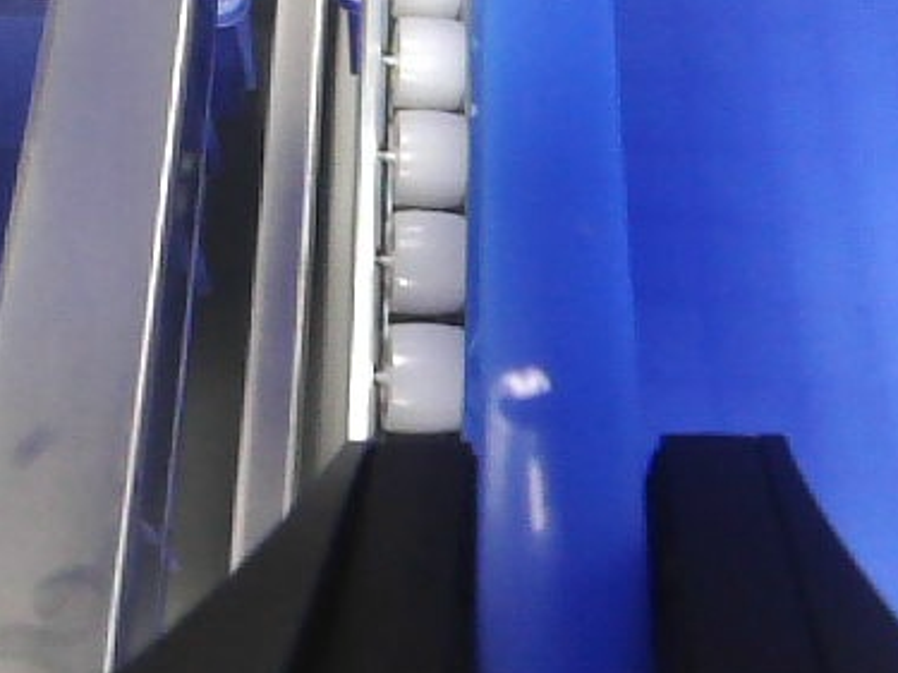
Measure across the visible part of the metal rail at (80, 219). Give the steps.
Physical span ≈ 3.8 cm
Opposite edges: (13, 207), (162, 234)
Apparent span = √((162 − 13)² + (234 − 207)²) = 151 px
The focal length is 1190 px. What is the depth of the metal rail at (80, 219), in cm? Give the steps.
Distance from the camera = focal length × physical span ÷ apparent span = 1190 × 3.8 ÷ 151 = 29.9 cm
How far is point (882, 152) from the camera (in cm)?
32.1
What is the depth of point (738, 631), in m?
0.084
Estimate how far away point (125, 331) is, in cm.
28.9
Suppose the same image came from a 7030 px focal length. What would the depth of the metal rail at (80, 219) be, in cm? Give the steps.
Distance from the camera = focal length × physical span ÷ apparent span = 7030 × 3.8 ÷ 151 = 176.9 cm
